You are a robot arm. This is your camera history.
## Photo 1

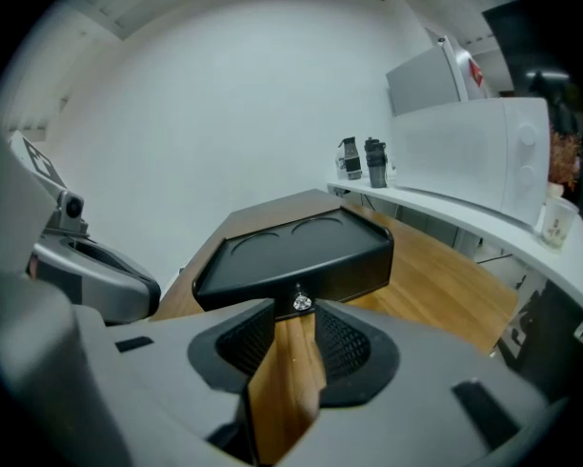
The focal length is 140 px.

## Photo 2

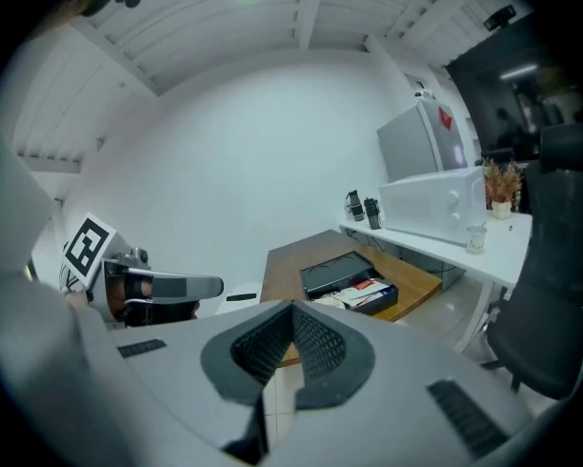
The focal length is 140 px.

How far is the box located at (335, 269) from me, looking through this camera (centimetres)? Depth: 48.8 centimetres.
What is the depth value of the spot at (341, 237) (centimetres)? About 97.3 centimetres.
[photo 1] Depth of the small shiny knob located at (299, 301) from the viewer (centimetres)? Roughly 14.8 centimetres.
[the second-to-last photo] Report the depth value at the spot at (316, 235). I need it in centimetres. Approximately 20.3 centimetres.
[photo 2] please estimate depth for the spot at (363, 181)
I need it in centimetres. Roughly 120.0 centimetres.
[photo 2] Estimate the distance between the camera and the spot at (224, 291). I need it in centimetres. The depth is 126.4 centimetres.
